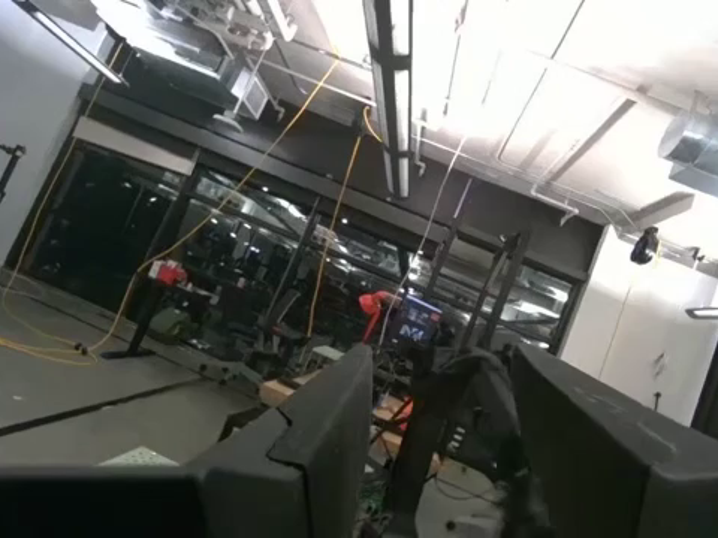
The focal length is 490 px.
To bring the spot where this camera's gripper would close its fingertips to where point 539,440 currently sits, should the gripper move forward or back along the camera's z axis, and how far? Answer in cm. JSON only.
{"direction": "back", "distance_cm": 2.1}

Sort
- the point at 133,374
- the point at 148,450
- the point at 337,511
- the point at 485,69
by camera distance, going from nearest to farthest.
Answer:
the point at 337,511 → the point at 148,450 → the point at 485,69 → the point at 133,374

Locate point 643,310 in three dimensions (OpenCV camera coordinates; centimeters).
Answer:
(278.1, 40.1, 447.3)

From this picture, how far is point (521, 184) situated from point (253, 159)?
9.157 ft

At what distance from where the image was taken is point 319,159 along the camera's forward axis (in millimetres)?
5167

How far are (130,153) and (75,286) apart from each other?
1.477m

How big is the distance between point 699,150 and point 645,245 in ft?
6.247

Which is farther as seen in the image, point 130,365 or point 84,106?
point 84,106

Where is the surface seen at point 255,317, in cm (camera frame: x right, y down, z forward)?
(-95.9, 45.6, 464.2)

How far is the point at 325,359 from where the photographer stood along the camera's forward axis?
248.3cm

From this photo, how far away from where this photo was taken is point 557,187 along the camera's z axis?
4619mm

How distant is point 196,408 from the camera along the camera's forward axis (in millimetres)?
3690

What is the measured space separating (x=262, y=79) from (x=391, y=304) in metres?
3.159

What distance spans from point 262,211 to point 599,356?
11.948 ft

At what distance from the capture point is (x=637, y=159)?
362.3 cm

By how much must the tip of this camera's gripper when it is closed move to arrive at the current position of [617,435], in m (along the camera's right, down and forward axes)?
(0.014, 0.002, -0.046)

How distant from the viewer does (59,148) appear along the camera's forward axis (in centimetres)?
537.3

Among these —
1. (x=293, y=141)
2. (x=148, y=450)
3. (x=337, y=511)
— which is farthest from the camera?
(x=293, y=141)

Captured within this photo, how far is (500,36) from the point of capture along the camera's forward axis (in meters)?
3.025

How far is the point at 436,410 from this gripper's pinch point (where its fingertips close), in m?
0.587

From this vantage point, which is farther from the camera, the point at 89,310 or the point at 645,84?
the point at 89,310

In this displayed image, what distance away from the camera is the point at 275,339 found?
14.747ft

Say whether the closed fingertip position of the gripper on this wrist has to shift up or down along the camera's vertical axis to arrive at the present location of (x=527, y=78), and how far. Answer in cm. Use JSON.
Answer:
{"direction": "up", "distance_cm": 136.8}

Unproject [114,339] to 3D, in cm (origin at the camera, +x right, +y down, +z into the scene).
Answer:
(-217.2, 63.7, 452.5)

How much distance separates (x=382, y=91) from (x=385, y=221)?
2.474 metres

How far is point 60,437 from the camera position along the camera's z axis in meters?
2.632
